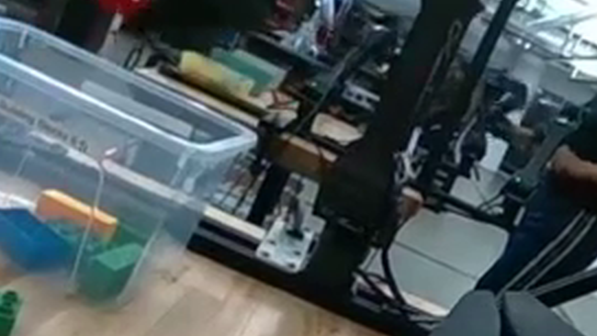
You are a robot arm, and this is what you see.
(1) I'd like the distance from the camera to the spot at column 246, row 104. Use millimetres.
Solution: I'd estimate 2084 mm.
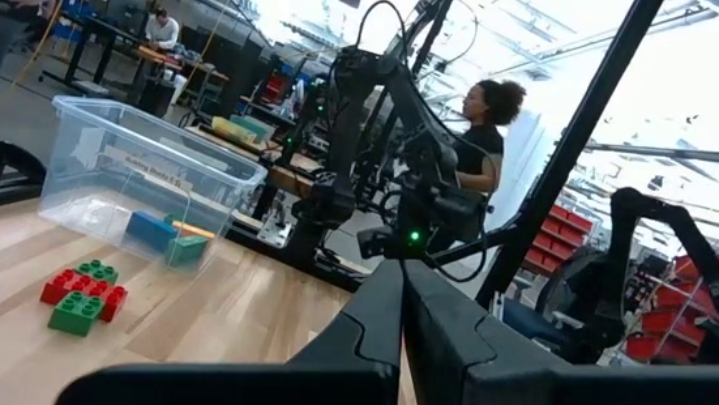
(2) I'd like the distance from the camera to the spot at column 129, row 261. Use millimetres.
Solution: I'd estimate 527 mm.
